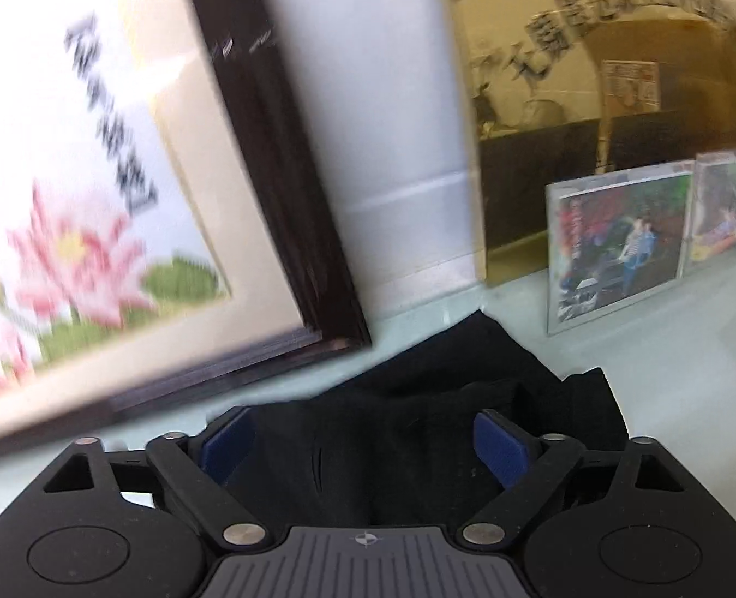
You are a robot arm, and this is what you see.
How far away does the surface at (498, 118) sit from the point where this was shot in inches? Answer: 12.1 inches
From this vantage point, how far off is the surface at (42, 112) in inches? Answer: 8.2 inches
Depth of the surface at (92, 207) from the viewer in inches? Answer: 10.2 inches
